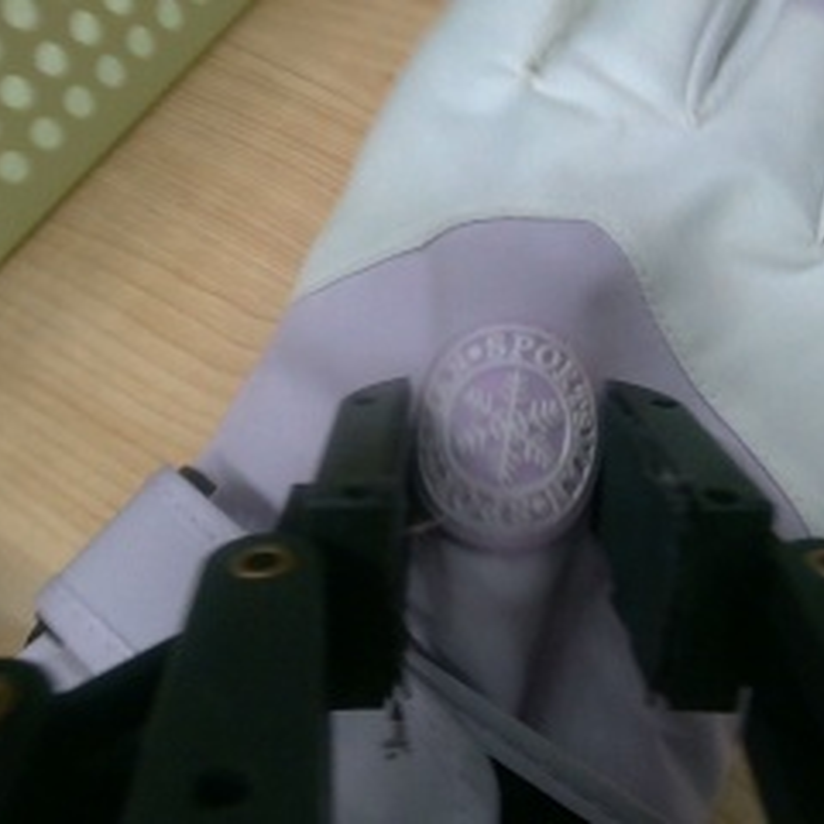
Question: Is the round embossed logo more than 40mm wide from edge to edge?
[A] No
[B] Yes
Answer: A

Question: In the image, should the glove move up or down to reach the round embossed logo?
[A] down
[B] up
Answer: A

Question: Given the glove, is the round embossed logo left or right of it in the image?
[A] right
[B] left
Answer: B

